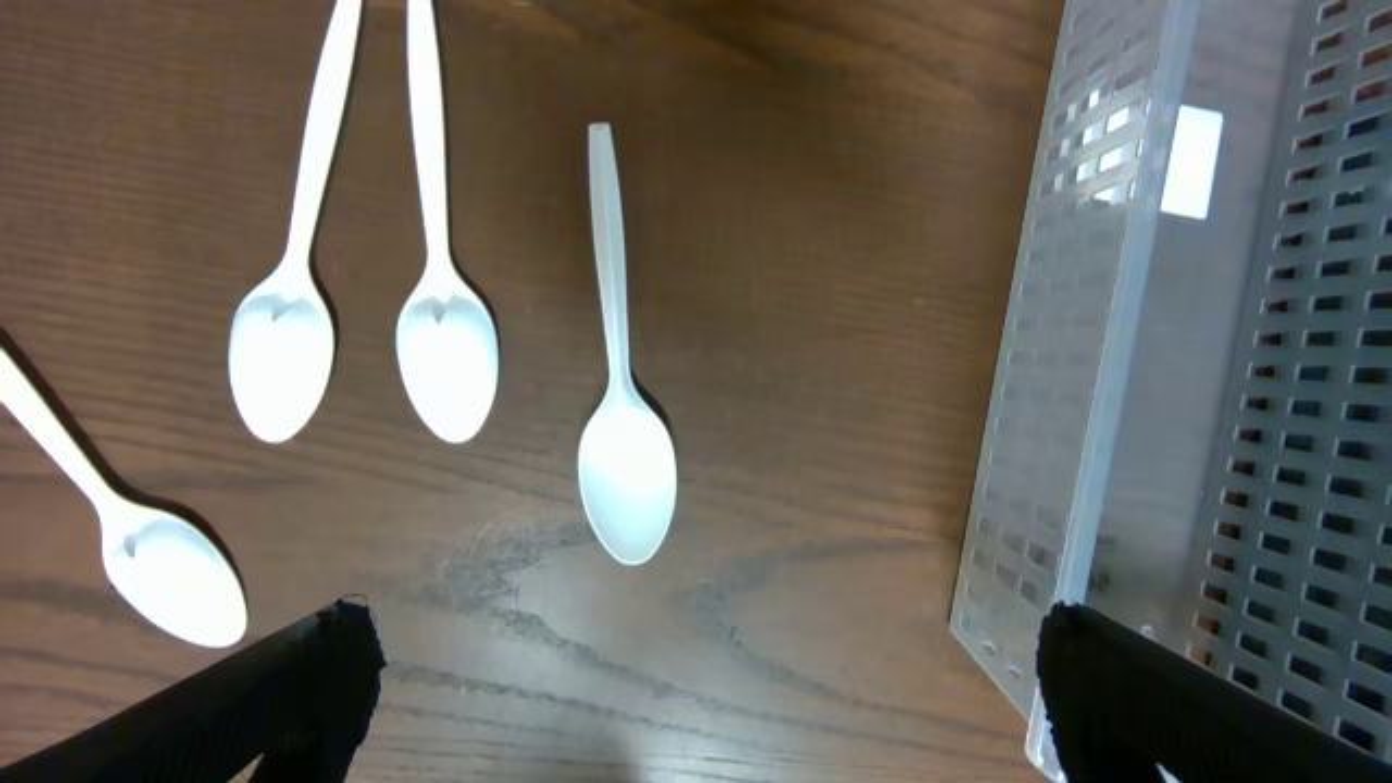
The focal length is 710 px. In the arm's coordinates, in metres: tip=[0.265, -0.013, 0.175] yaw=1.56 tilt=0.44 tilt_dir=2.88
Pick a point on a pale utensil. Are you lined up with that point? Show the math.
Pale utensil: at (625, 442)
Where the gripper would land: (645, 461)
Gap right in the image ≈ -0.007 m
Gap up in the image ≈ 0.008 m
Image right, in the arm's axes = (cos(yaw), sin(yaw)) = (cos(1.56), sin(1.56)) = (0.011, 1.000)
Image up, in the arm's axes = (-sin(yaw), cos(yaw)) = (-1.000, 0.011)
Move = gap right * image right + gap up * image up = -0.007 * (0.011, 1.000) + 0.008 * (-1.000, 0.011) = (-0.008, -0.007) m
Target = tip + move = (0.265, -0.013) + (-0.008, -0.007) = (0.257, -0.020) m
Distance to move = sqrt((-0.008)^2 + (-0.007)^2) = 0.011 m
Lined up (within 0.02 m)? 0.011 < 0.02, so yes
